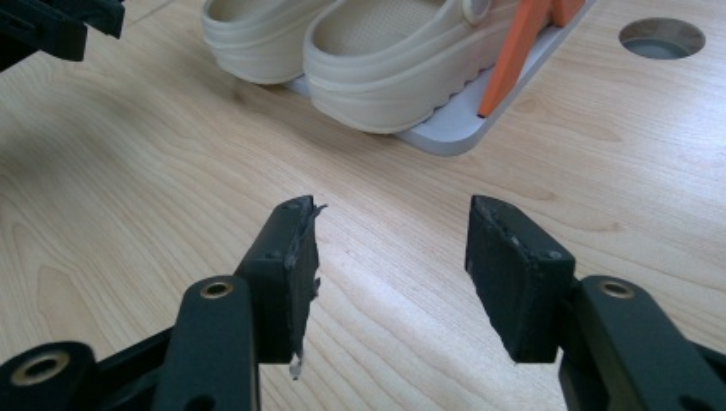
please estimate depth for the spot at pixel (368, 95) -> Measured from the camera, the spot at pixel (368, 95) is 8.2 inches away.
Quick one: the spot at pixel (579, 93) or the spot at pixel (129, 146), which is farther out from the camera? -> Depth comparison of the spot at pixel (129, 146) and the spot at pixel (579, 93): the farther is the spot at pixel (129, 146).
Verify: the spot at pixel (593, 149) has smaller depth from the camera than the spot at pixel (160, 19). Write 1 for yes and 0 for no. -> 1
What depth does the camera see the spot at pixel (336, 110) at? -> The depth of the spot at pixel (336, 110) is 8.8 inches.
